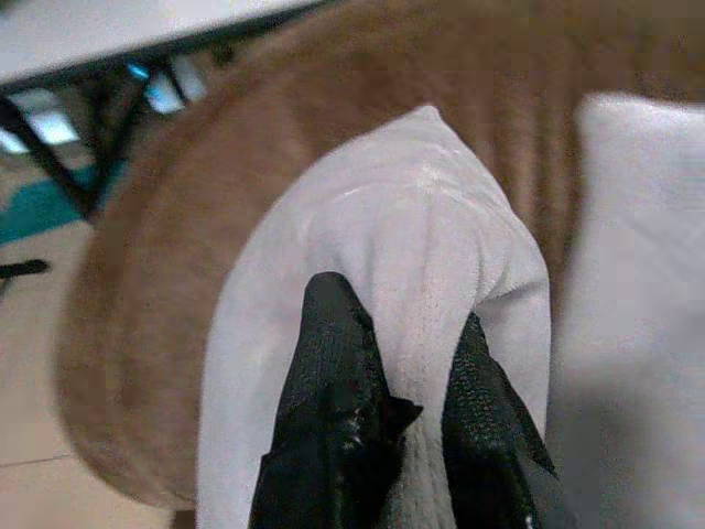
What's the distance from my viewpoint to the spot at pixel (345,97)?
A) 21.4 centimeters B) 6.3 centimeters C) 11.6 centimeters D) 39.3 centimeters

D

What's the distance from my viewpoint to the spot at pixel (201,227)?
A) 38.4 centimeters B) 23.3 centimeters

A

What's the distance from my viewpoint to the spot at pixel (323,293)?
A) 7.3 centimeters B) 14.9 centimeters

A

What's the distance from my viewpoint to the spot at pixel (546,63)?
A) 37.0 centimeters B) 8.4 centimeters C) 17.6 centimeters

A

What's the distance from my viewpoint to the spot at pixel (186,301)?
A) 38.2 centimeters B) 18.9 centimeters C) 26.9 centimeters

A

What's the distance from my viewpoint to the spot at pixel (454,54)?
A) 38.0 centimeters B) 183.6 centimeters C) 64.3 centimeters D) 108.6 centimeters

A

If I'm looking through this camera, how far away is the spot at pixel (441,365)?
A) 55.2 centimeters B) 6.3 centimeters C) 26.8 centimeters D) 13.0 centimeters

B

